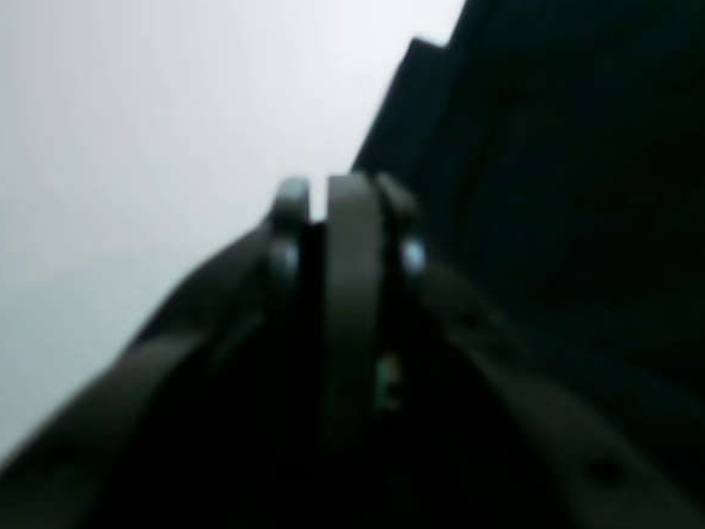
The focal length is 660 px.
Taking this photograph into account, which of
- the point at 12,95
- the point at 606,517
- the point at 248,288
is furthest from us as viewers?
the point at 12,95

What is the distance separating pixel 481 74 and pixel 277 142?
0.196 ft

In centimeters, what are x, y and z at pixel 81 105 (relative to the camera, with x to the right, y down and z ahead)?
(-6.8, -4.0, 16.1)

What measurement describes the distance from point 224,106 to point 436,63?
58mm

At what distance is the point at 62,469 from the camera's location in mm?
60

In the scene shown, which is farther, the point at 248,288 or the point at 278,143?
the point at 278,143

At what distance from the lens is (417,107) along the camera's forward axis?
17.6cm

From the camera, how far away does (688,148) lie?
0.616ft

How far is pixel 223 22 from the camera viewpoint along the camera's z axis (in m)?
0.166

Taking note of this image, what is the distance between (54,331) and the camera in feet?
0.513

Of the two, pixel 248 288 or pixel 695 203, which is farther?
pixel 695 203

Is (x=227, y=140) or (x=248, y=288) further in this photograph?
(x=227, y=140)

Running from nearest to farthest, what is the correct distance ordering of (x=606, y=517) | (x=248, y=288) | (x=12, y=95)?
(x=606, y=517) < (x=248, y=288) < (x=12, y=95)

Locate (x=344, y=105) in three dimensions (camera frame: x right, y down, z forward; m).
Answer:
(-0.002, -0.041, 0.170)

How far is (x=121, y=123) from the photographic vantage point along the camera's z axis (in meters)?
0.162

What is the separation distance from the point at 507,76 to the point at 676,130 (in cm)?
5.1

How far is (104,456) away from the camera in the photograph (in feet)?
0.201

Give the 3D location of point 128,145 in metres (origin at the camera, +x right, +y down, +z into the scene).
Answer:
(-0.056, -0.030, 0.162)

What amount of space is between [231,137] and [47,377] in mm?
74

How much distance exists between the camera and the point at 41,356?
156 mm

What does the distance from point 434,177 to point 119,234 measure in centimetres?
8.3

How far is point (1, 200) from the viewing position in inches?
6.22
